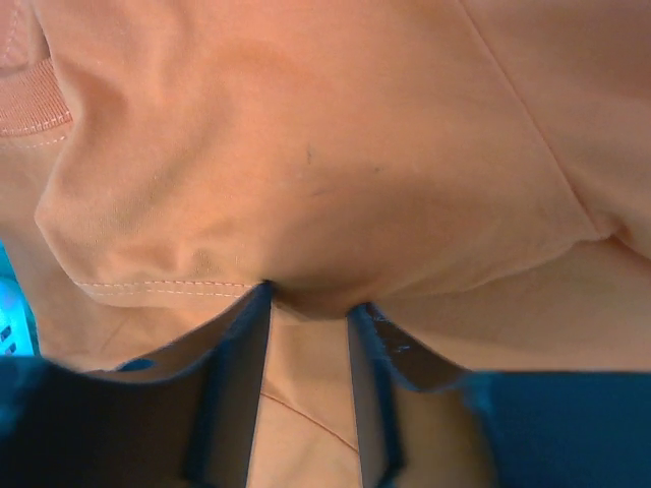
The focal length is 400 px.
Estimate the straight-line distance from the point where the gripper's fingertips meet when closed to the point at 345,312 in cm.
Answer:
1.6

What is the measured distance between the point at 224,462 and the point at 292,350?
89mm

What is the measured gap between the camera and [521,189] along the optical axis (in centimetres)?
11.8

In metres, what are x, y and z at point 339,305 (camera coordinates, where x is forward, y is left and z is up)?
(0.150, -0.006, -0.022)

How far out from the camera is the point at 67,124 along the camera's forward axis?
0.465ft

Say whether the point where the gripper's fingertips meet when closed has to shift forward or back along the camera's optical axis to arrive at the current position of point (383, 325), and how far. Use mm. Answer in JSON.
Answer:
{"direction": "back", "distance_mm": 48}

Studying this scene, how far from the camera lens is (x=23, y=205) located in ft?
0.56

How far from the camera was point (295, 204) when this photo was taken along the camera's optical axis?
134 mm

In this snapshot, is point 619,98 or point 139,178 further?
point 139,178

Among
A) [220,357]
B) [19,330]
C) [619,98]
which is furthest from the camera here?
[19,330]

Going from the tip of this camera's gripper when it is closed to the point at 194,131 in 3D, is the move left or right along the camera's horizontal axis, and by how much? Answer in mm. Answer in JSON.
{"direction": "left", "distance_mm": 37}

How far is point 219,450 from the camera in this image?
8.0 cm

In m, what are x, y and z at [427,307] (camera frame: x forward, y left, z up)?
(0.147, -0.038, -0.023)

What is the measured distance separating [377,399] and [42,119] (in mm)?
154

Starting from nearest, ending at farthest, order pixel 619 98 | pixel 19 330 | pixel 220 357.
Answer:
1. pixel 220 357
2. pixel 619 98
3. pixel 19 330

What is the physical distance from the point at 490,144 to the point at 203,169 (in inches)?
3.66

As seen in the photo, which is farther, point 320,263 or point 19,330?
point 19,330

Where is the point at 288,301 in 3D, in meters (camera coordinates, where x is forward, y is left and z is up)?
(0.154, 0.014, -0.021)

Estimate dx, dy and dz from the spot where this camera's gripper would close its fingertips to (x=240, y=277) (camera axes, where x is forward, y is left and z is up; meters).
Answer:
(0.002, 0.026, 0.006)

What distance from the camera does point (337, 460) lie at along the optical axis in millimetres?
198

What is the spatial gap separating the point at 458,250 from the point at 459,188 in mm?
20

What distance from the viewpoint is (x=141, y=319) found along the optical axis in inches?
7.09

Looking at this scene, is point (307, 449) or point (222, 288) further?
point (307, 449)

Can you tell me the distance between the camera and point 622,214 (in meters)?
0.12

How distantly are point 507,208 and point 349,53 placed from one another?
65 mm

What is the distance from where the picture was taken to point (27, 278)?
0.615ft

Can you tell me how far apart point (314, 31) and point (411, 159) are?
0.153 ft
